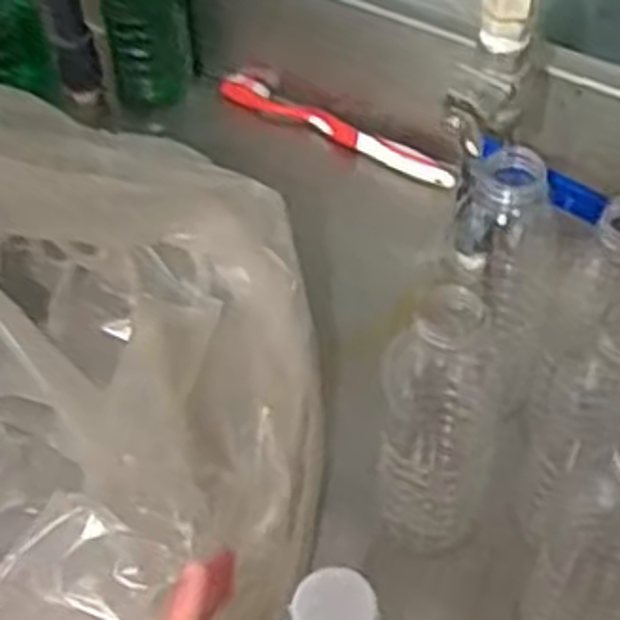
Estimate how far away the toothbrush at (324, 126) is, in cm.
77.0
